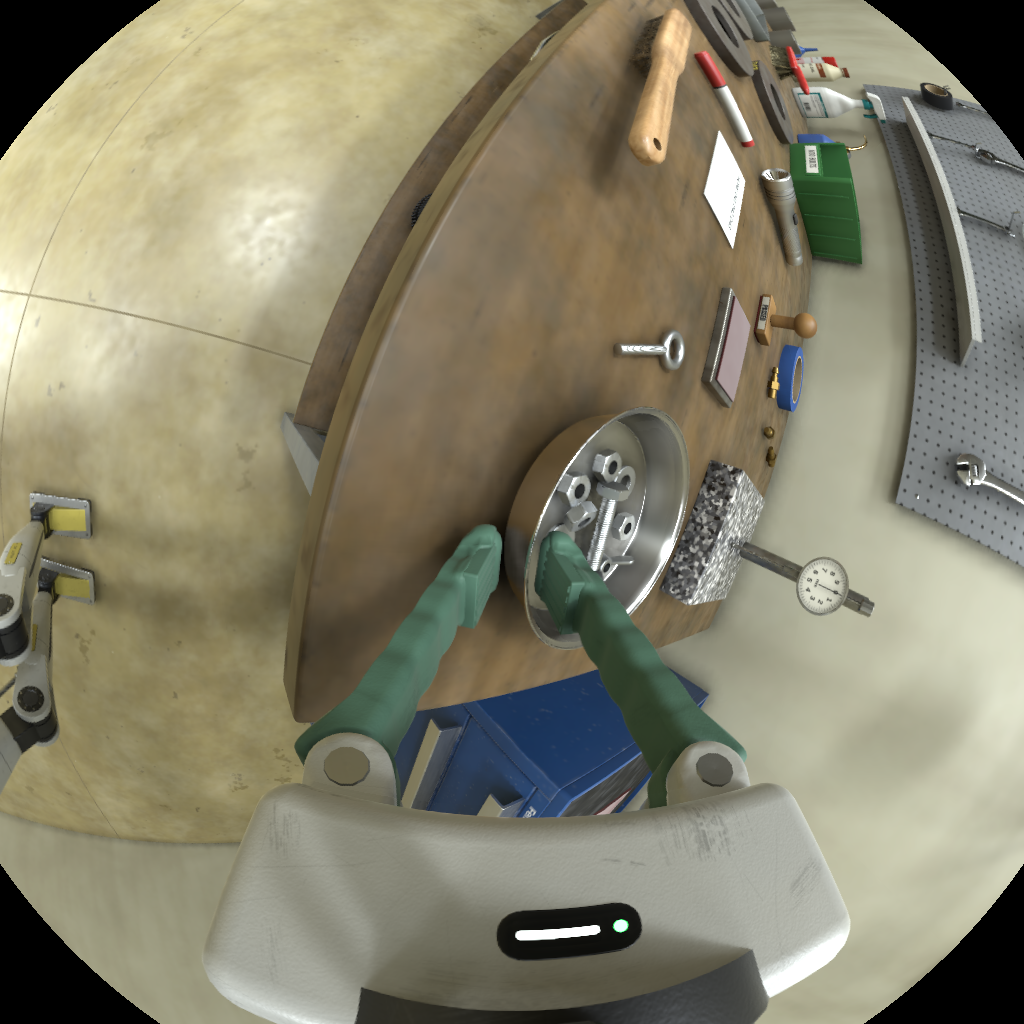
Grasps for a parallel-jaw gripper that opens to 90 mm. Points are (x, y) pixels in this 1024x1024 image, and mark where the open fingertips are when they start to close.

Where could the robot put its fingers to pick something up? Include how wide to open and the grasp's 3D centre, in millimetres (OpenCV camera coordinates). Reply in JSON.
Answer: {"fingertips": [[648, 326], [649, 370]], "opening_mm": 31, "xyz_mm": [94, -112, 228]}

